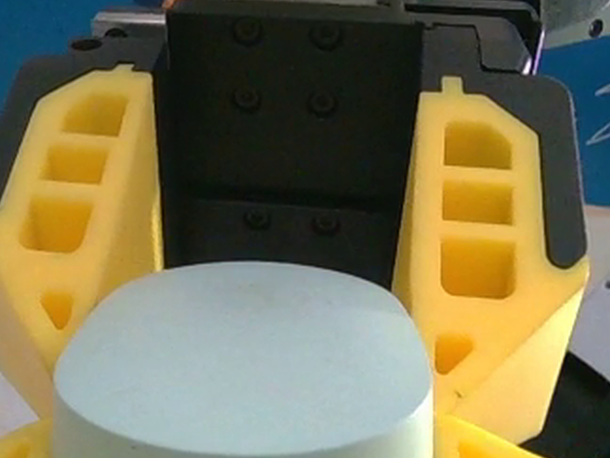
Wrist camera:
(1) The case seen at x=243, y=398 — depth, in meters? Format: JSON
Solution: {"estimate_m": 0.070}
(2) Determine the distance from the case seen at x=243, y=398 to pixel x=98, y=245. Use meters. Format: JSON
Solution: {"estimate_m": 0.049}
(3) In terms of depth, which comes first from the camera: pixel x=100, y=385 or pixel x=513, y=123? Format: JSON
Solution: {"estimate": "pixel x=100, y=385"}
